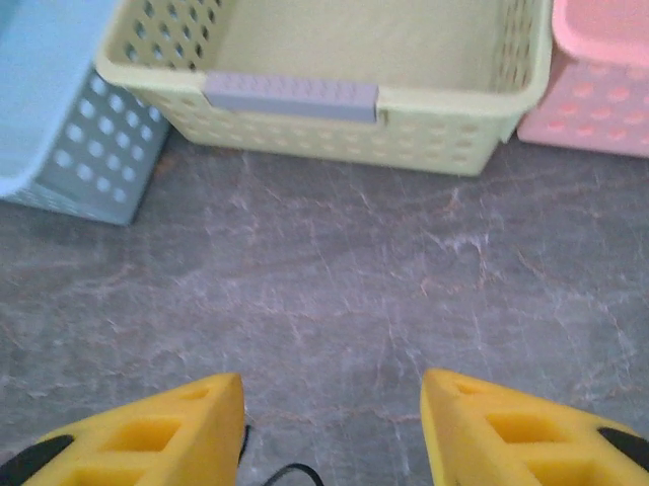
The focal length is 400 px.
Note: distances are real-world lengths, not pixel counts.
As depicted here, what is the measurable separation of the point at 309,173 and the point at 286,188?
1.8 centimetres

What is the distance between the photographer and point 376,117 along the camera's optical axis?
0.17 meters

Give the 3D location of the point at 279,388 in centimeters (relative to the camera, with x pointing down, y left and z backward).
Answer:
(8.1, 2.7, -21.6)

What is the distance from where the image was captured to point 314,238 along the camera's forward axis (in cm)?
23.9

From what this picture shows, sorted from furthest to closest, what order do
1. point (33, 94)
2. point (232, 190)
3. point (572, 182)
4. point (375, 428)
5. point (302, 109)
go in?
point (33, 94) > point (232, 190) > point (572, 182) > point (375, 428) > point (302, 109)

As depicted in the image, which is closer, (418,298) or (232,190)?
(418,298)

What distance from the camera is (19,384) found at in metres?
0.24

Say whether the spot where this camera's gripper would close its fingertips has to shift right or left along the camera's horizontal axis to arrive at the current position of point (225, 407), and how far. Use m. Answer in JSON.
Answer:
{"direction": "left", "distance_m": 0.021}

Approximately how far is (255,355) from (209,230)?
0.277 feet

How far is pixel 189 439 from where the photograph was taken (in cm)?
6.3

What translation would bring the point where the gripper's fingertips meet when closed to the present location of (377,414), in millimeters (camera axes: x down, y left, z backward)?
(55, -25, -111)

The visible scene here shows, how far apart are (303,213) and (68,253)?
16.3 cm

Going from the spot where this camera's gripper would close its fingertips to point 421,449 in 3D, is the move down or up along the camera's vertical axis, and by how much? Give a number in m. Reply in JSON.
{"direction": "down", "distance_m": 0.069}

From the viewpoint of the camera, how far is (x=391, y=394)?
20.6cm

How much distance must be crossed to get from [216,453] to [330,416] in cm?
14.4

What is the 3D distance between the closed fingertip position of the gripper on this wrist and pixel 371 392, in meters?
0.12

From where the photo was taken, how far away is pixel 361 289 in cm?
22.5

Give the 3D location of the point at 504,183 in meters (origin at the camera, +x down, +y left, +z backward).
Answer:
(-0.033, -0.102, -0.230)

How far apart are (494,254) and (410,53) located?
0.14m

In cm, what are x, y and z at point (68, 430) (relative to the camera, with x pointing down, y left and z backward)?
(3.3, 4.4, -6.7)

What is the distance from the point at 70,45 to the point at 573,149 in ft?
1.25

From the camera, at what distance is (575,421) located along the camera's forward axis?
0.214ft

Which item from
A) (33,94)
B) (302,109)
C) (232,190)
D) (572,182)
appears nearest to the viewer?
(302,109)

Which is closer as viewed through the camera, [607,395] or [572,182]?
[607,395]

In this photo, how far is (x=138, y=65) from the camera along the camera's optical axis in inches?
8.51

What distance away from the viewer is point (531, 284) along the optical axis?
211mm

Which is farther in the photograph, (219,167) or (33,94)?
(33,94)
